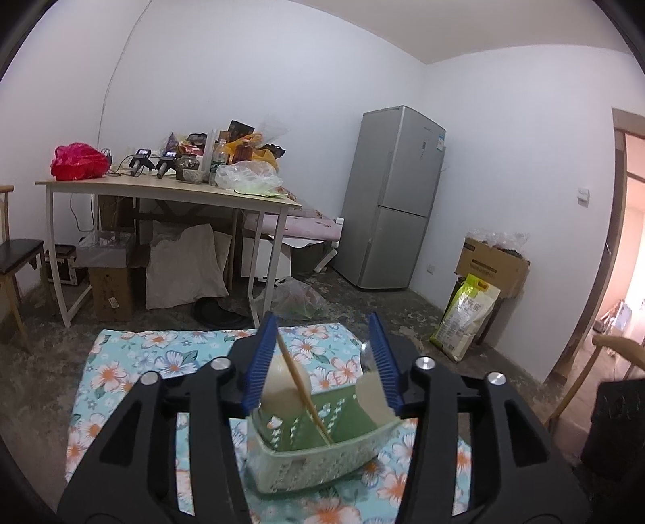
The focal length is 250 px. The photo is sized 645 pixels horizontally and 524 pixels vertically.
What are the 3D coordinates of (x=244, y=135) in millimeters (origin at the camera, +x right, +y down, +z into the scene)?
(-575, -880, 1585)

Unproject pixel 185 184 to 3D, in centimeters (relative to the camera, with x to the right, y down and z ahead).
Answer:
(-58.3, -30.4, 89.4)

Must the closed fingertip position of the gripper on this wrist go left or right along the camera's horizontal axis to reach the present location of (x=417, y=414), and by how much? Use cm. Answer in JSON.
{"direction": "right", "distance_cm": 3.1}

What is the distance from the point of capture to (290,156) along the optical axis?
208.3cm

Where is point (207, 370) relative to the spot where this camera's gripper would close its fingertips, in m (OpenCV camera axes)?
(-0.039, 0.004, -0.060)

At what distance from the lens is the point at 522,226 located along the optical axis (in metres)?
1.400

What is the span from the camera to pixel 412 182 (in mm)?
1950

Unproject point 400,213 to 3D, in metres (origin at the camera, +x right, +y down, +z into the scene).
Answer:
(0.649, -0.364, 2.014)

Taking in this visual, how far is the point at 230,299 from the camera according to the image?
149.1 centimetres

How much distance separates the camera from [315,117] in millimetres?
2047

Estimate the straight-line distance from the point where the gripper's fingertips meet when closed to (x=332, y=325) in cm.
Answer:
47.1

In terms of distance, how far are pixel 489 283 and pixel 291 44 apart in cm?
260.9

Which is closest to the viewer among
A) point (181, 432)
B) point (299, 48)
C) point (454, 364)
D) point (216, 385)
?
point (216, 385)

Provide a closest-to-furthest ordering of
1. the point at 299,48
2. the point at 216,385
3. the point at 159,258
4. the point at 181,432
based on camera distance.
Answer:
the point at 216,385 < the point at 181,432 < the point at 159,258 < the point at 299,48

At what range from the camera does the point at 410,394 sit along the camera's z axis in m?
0.069

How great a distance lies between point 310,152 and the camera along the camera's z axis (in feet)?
7.028

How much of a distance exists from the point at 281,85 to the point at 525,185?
220.7cm

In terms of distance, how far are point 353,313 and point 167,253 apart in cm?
126.6

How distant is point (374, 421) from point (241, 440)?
0.172m

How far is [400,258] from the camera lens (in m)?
2.197

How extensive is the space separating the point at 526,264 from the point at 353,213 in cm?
154.5

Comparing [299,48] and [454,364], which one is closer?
[454,364]

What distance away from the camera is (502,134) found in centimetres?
148.9

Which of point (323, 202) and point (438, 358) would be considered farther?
point (323, 202)

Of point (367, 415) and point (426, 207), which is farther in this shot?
point (426, 207)

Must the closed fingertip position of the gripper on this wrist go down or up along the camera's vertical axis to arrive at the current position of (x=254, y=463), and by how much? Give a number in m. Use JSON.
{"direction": "down", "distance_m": 0.158}

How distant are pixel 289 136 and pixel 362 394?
219.2 centimetres
